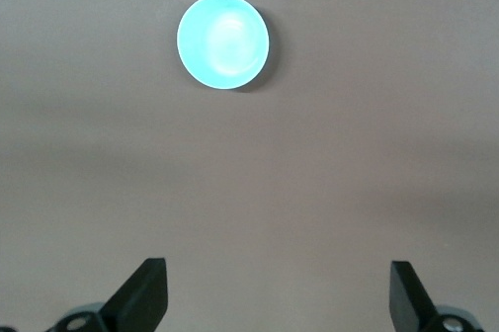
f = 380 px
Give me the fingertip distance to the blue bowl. 42.2 cm.
